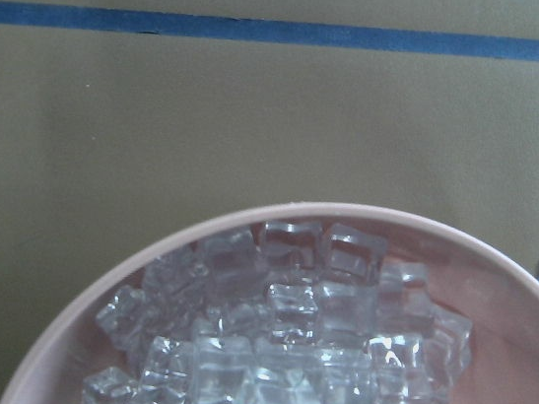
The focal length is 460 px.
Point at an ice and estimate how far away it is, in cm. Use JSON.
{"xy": [355, 252], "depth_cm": 18.4}
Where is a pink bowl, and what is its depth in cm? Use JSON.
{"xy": [475, 280], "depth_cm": 16.1}
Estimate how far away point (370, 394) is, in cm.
18.3
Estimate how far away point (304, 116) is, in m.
0.222
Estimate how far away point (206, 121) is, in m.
0.221
